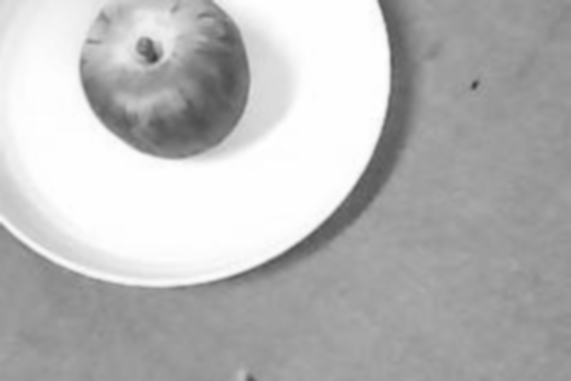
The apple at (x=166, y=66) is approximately 73 mm in width.
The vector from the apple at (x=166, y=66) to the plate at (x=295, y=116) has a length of 80 mm.
